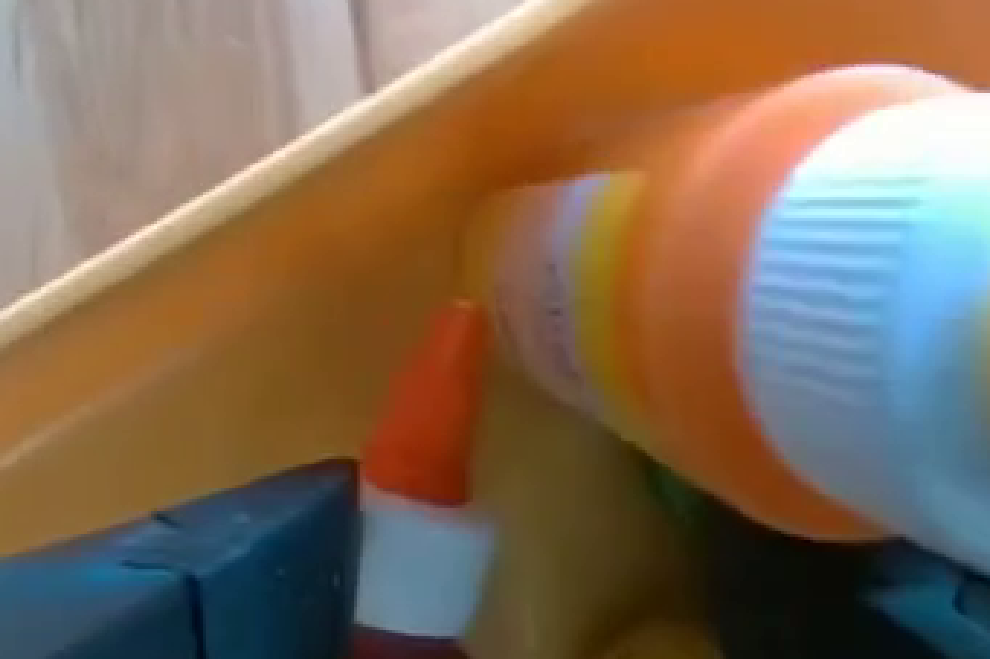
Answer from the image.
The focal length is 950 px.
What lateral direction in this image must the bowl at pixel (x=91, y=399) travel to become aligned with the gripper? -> right
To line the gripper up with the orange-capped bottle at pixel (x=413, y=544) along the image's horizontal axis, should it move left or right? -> left
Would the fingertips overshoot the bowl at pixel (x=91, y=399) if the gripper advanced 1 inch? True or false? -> True.
